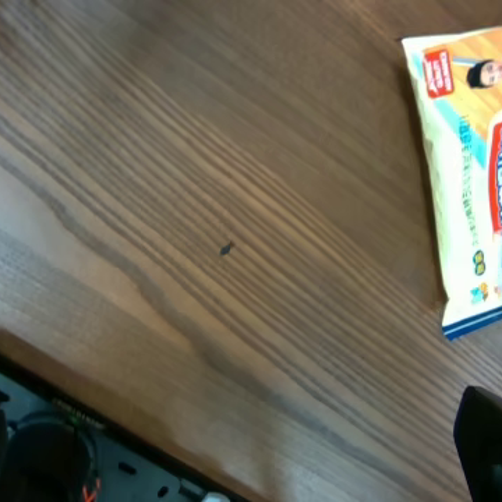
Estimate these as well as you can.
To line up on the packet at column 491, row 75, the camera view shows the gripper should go up.
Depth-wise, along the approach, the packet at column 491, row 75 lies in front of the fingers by 23.8 centimeters.
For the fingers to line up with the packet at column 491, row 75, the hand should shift 16.7 centimeters right.
